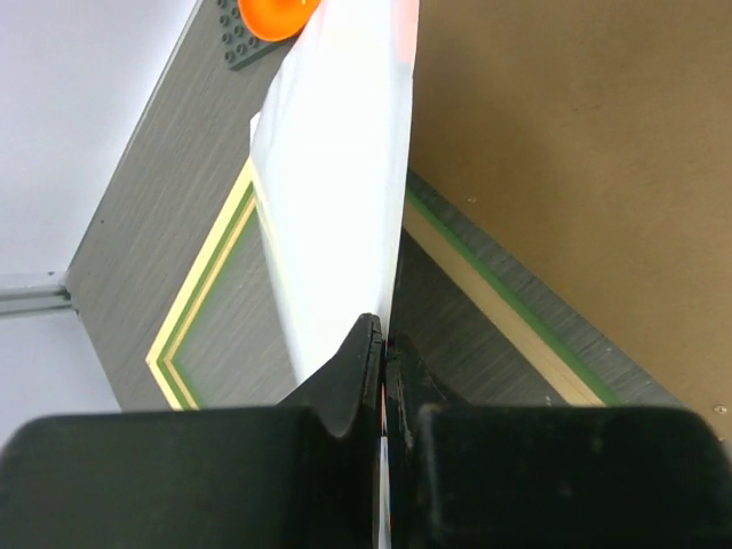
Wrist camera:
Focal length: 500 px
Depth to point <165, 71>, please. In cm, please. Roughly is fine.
About 51 centimeters.

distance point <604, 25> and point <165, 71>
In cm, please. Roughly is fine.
About 42 centimeters.

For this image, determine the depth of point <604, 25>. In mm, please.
About 256 millimeters.

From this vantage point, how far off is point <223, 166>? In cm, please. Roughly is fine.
About 46 centimeters.

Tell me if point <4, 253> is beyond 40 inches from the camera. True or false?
False.

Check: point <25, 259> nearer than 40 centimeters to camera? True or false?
False.

